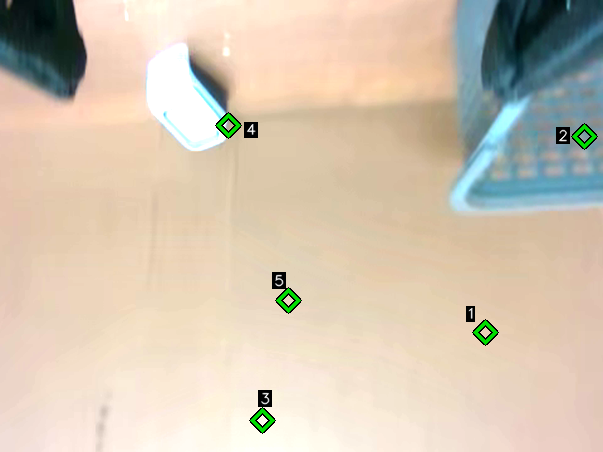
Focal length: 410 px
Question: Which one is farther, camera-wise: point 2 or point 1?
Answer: point 1

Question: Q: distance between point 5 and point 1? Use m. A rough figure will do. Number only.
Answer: 0.31

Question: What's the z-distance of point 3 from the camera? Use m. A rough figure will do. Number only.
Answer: 0.60

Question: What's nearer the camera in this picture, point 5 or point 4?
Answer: point 5

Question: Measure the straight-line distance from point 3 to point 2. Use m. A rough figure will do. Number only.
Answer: 0.59

